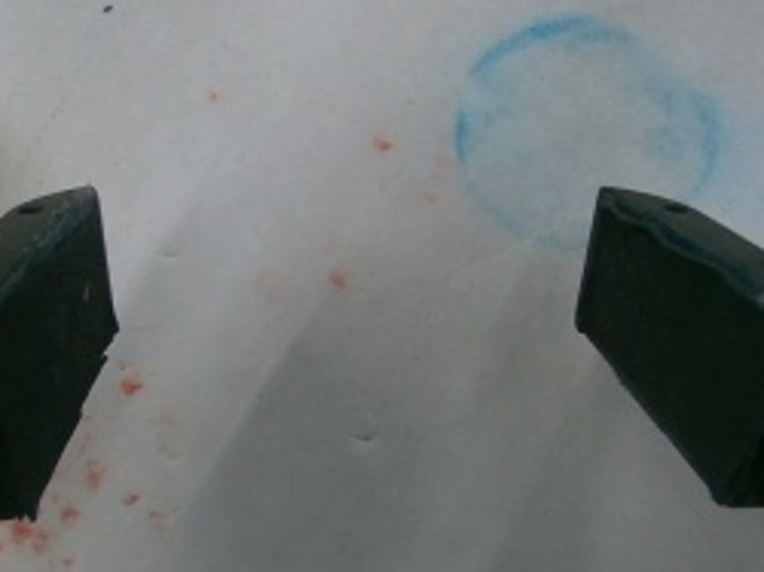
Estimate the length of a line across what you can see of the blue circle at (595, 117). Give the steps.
True size: about 4.2 cm
Edge pixels: (466, 179), (676, 80)
Size in the image = sqrt((676 - 466)^2 + (179 - 80)^2) = 232 px
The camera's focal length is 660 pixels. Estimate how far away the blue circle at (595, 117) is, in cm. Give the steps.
Depth = focal length * true size / size in the image = 660 * 4.2 / 232 = 11.9 cm
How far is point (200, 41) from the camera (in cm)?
15.3
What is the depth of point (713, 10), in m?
0.12
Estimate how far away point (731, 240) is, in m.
0.08
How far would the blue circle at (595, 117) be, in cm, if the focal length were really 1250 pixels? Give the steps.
Depth = focal length * true size / size in the image = 1250 * 4.2 / 232 = 22.6 cm
